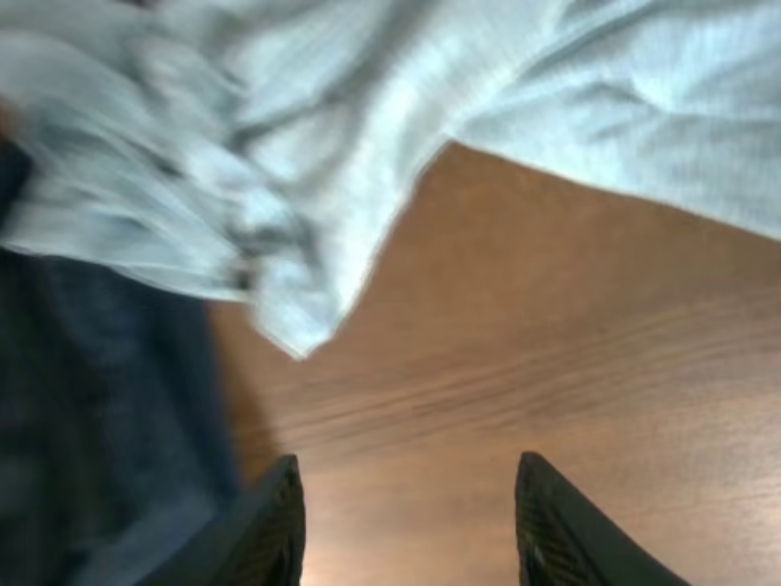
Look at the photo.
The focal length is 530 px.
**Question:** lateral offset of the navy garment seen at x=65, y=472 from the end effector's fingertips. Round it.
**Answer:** 15cm left

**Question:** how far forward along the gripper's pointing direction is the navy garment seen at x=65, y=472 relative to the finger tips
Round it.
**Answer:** 10cm

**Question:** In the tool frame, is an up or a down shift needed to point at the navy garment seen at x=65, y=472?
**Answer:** down

